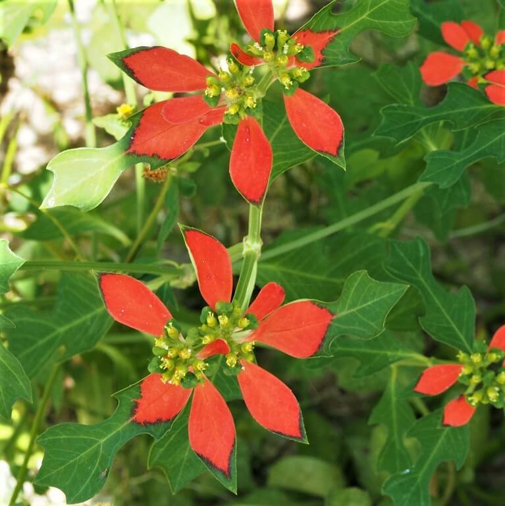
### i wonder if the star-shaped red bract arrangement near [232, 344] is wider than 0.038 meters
yep

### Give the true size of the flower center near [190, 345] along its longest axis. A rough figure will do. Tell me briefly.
Estimated 0.04 meters.

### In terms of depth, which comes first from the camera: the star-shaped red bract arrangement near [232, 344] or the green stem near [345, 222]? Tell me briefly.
The star-shaped red bract arrangement is nearer the lens.

